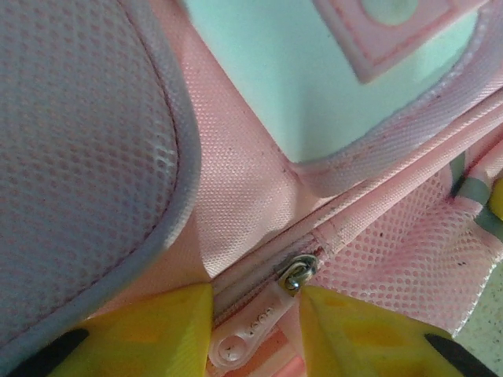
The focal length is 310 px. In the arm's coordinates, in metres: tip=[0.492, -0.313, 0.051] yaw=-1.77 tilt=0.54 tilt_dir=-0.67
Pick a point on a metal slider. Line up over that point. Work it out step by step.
Metal slider: pixel (297, 273)
Spot straight below the gripper: (255, 300)
Gap right in the image ≈ 0.012 m
Gap up in the image ≈ 0.008 m
Image right, in the arm's axes = (cos(yaw), sin(yaw)) = (cos(-1.77), sin(-1.77)) = (-0.198, -0.980)
Image up, in the arm's axes = (-sin(yaw), cos(yaw)) = (0.980, -0.198)
Move = gap right · image right + gap up · image up = 0.012 · (-0.198, -0.980) + 0.008 · (0.980, -0.198) = (0.005, -0.013) m
Goal = tip + move = (0.492, -0.313) + (0.005, -0.013) = (0.497, -0.326) m
Distance to move = √(0.005² + (-0.013)²) = 0.014 m
Lined up before the move (within 0.02 m)? 0.014 < 0.02, so yes
